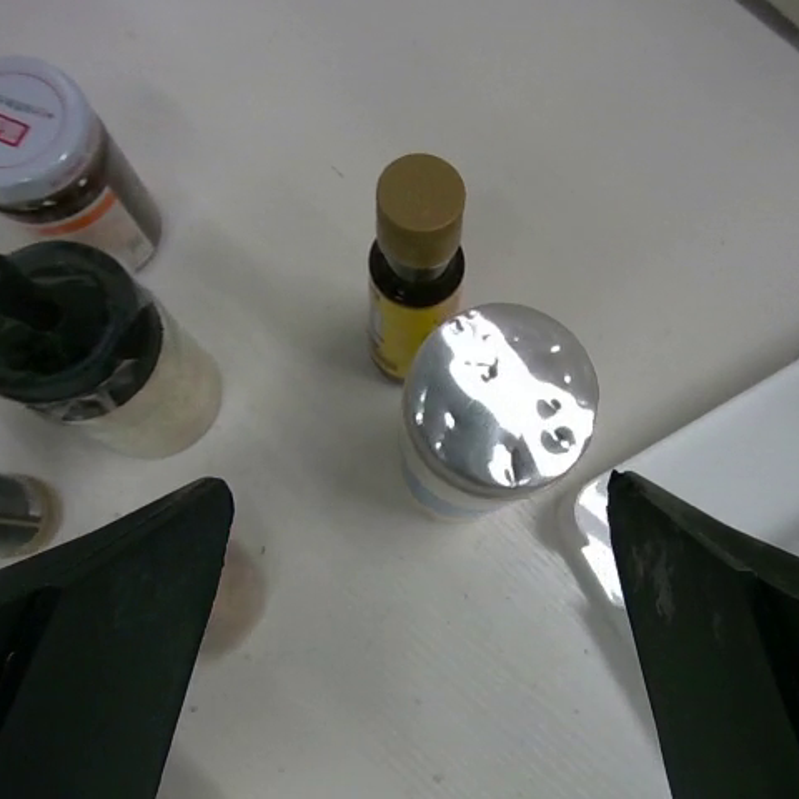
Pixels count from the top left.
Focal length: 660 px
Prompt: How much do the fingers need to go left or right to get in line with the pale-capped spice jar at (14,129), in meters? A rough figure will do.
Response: left 0.16 metres

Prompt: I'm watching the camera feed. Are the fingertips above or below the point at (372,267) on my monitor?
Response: below

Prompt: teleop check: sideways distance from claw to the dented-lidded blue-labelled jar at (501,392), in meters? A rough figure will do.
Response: right 0.02 metres

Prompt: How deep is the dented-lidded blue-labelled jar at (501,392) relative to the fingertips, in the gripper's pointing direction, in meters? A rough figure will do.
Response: 0.04 metres

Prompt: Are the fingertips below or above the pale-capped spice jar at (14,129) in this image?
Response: below

